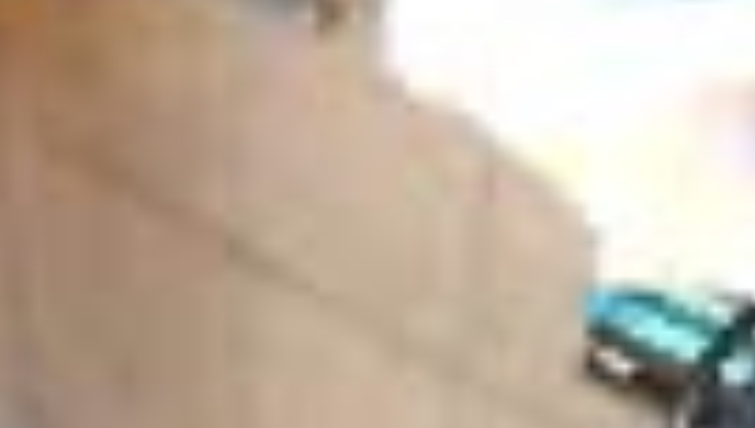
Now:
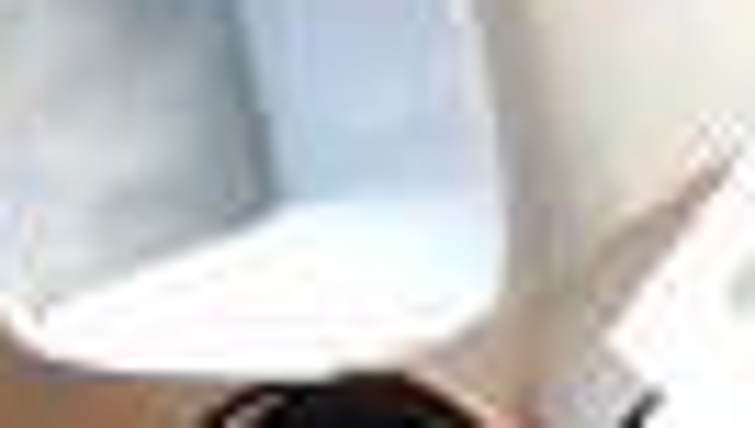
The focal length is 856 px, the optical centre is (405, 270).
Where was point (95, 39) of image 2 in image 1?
out of view
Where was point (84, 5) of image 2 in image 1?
out of view
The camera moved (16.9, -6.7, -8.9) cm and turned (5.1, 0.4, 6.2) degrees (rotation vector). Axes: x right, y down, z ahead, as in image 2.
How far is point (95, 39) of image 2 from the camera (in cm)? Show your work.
In image 1: out of view, so can't triangulate
Depth by eye ≈ 33.9 cm
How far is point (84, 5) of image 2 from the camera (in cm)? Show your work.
In image 1: out of view, so can't triangulate
Depth by eye ≈ 33.6 cm
